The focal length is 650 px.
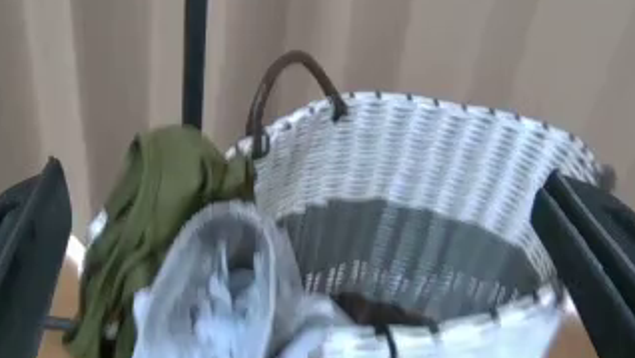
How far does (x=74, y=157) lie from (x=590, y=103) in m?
0.781

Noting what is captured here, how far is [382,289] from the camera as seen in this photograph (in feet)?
2.749

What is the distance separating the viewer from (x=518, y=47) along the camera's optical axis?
99.4 cm

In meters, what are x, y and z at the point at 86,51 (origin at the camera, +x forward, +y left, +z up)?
(0.918, 0.329, 0.182)

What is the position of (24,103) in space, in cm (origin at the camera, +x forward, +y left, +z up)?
(94.8, 43.8, 11.4)

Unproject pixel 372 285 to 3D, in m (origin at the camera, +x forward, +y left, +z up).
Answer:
(0.837, -0.071, -0.137)

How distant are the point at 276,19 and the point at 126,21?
208 mm

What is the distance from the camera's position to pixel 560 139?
28.41 inches

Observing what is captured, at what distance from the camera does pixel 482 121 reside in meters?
0.746

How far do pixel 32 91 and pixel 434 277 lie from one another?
63.4 cm

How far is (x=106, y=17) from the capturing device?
891mm

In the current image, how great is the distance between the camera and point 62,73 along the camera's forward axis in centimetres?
92.9

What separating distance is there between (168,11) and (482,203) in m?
0.490

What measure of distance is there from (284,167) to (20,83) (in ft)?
1.616

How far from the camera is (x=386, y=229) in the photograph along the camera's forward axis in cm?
80.0

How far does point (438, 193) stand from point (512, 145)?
0.097m

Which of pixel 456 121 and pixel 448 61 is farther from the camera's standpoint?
pixel 448 61

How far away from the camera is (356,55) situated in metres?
0.965

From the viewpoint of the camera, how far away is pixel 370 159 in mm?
740
